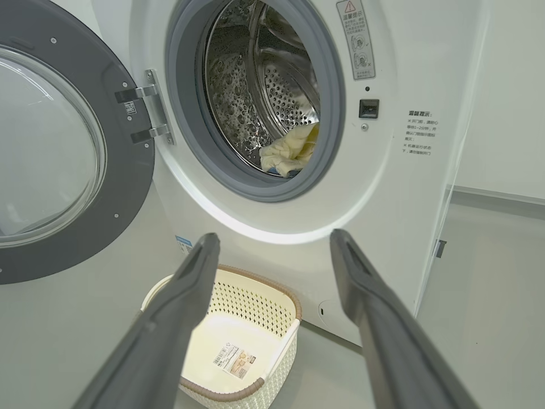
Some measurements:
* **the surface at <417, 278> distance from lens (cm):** 37.8
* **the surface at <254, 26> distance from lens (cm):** 63.7
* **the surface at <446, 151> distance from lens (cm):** 28.1
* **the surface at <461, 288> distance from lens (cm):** 64.5
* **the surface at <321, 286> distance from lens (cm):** 50.3
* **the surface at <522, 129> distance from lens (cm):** 71.5
